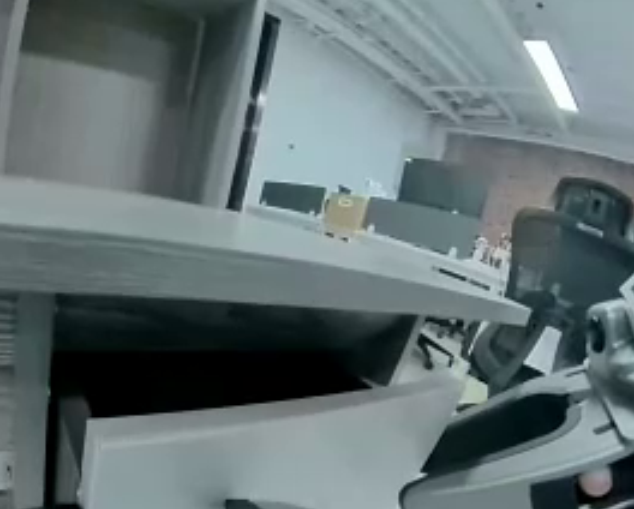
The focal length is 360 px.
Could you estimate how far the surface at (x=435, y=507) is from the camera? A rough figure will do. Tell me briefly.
Along the camera's viewing axis, the surface at (x=435, y=507) is 15 cm out.
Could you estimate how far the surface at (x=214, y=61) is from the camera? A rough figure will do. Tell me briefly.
Along the camera's viewing axis, the surface at (x=214, y=61) is 47 cm out.
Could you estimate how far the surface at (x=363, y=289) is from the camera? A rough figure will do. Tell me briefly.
Along the camera's viewing axis, the surface at (x=363, y=289) is 11 cm out.
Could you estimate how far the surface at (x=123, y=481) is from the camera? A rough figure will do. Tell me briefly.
Along the camera's viewing axis, the surface at (x=123, y=481) is 7 cm out.
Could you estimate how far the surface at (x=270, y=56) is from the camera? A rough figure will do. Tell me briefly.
Along the camera's viewing axis, the surface at (x=270, y=56) is 366 cm out.
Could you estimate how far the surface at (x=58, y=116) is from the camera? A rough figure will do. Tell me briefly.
Along the camera's viewing axis, the surface at (x=58, y=116) is 37 cm out.
